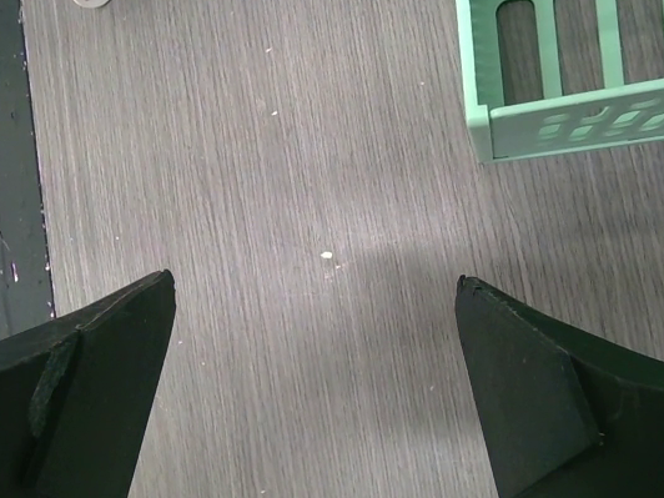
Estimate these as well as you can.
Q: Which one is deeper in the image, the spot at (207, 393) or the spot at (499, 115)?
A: spot at (207, 393)
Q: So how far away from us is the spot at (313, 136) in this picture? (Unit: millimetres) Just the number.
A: 251
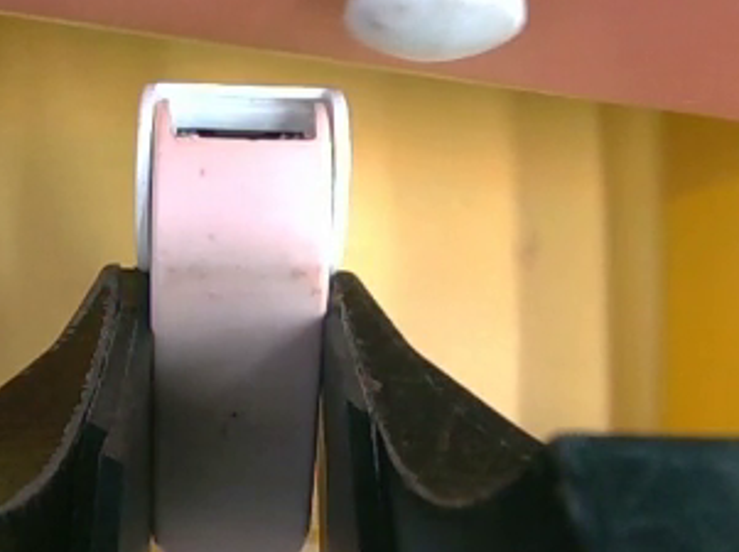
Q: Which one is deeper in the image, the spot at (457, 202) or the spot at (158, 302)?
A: spot at (457, 202)
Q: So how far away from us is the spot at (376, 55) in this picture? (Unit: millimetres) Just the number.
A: 145
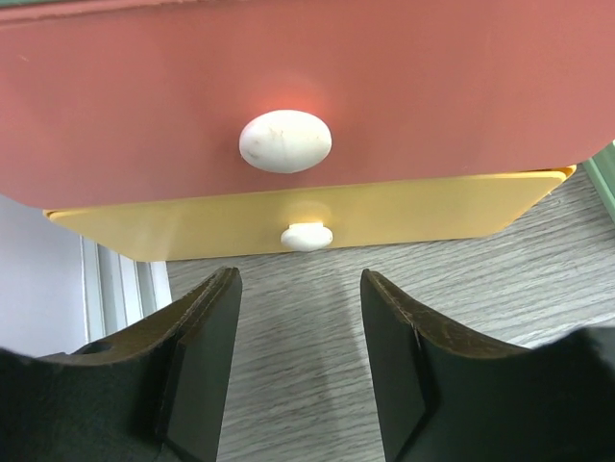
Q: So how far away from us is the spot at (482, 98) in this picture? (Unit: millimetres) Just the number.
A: 86
